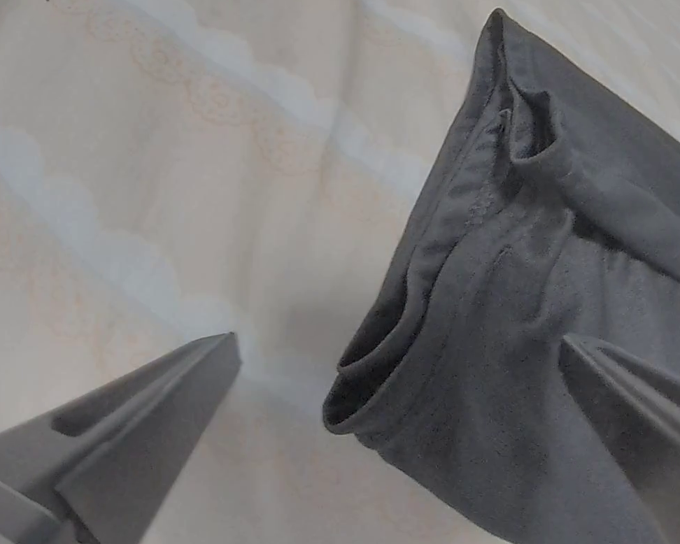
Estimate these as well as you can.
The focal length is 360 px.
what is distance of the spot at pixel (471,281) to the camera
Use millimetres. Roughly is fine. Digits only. 104
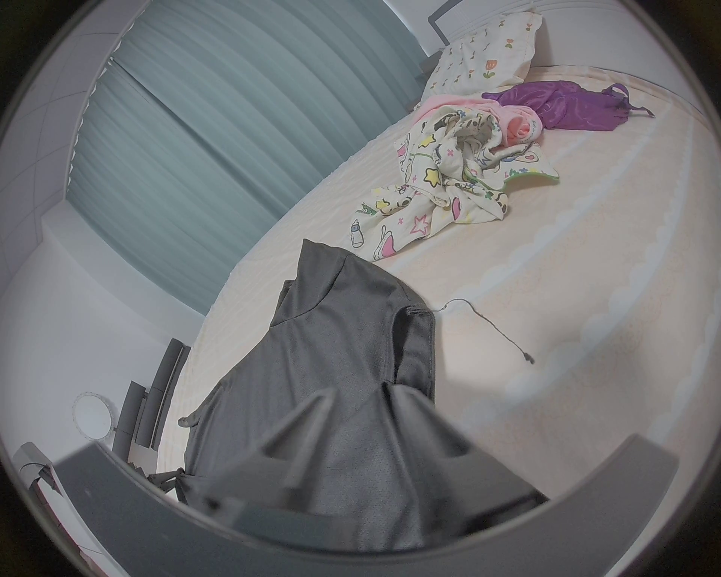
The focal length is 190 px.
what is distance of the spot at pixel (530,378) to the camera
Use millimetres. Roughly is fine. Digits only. 84
